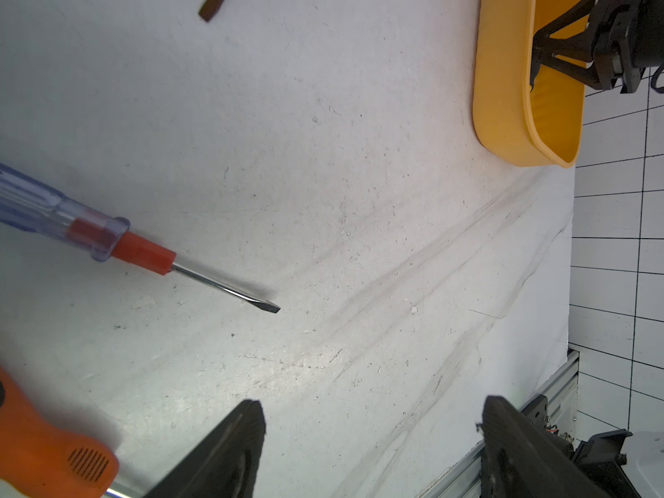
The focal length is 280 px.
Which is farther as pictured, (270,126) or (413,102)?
(413,102)

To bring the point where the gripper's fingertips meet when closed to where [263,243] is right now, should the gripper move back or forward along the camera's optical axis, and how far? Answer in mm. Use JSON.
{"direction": "forward", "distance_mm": 88}

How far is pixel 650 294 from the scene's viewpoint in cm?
44.5

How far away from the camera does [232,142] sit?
0.170 meters

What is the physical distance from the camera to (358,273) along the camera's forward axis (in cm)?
22.5

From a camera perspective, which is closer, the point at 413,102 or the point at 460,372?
the point at 413,102

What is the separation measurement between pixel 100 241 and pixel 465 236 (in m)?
0.302

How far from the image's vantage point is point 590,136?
1.675 feet

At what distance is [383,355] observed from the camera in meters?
0.244

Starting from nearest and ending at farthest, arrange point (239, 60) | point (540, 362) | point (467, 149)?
point (239, 60) → point (467, 149) → point (540, 362)

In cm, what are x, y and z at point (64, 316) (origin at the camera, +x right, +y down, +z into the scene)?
(-11.7, 2.8, 13.8)

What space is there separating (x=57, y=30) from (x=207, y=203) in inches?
3.32

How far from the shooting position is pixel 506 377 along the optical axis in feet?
1.243

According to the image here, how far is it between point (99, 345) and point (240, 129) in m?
0.125

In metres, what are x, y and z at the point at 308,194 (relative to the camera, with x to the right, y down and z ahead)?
(-0.014, -0.035, 0.197)

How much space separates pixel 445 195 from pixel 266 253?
193 millimetres

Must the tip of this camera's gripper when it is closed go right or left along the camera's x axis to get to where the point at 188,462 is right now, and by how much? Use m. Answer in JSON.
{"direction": "left", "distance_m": 0.045}

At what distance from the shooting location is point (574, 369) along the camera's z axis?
0.530 metres

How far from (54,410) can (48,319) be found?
1.52 inches

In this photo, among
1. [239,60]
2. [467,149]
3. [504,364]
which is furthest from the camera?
[504,364]

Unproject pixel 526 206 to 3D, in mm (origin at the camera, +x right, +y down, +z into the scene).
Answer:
(288, -58, 383)

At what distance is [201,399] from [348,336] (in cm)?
10.4

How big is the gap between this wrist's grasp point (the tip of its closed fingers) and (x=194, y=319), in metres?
0.112

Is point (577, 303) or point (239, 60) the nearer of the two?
point (239, 60)

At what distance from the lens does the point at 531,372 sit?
1.406 feet

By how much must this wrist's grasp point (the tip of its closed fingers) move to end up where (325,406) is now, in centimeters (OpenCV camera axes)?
(-1.5, 6.1, 12.0)

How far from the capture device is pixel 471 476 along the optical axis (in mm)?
336
